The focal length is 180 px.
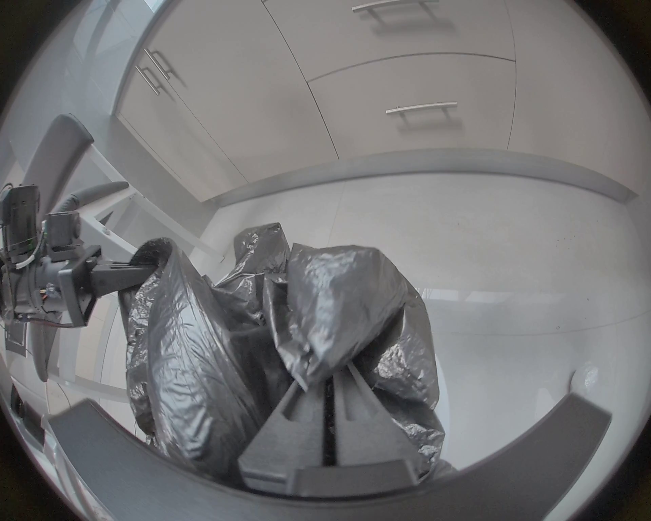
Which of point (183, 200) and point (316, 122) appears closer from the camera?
point (316, 122)

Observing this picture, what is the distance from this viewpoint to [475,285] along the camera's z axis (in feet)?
0.903

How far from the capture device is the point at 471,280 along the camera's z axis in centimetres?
28.3

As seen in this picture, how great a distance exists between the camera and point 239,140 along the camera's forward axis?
45.5 cm

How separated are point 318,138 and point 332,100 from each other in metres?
0.113

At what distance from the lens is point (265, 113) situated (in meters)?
0.368

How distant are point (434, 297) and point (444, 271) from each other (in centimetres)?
6.0

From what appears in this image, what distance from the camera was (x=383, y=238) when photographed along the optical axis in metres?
0.410

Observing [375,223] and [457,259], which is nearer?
[457,259]

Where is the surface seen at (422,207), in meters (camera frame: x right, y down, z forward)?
(0.255, -0.139, 0.410)

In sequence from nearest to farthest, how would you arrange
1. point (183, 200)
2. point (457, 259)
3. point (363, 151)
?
point (457, 259), point (363, 151), point (183, 200)

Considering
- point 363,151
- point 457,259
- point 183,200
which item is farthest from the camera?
point 183,200

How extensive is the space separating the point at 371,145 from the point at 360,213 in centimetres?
18.7

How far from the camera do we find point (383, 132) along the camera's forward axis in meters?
0.357

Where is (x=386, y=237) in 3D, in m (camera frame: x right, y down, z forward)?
(0.149, -0.057, 0.408)

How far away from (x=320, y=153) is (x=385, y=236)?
30.3 cm

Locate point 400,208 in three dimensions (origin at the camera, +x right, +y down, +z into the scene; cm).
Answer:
(20.1, -13.9, 43.6)

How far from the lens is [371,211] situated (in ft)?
1.535

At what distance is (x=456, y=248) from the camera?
1.070ft

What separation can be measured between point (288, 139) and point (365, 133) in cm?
21.7

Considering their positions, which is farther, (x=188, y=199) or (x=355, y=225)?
(x=188, y=199)

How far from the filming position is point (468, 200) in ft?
1.202

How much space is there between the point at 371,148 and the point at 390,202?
0.156 meters
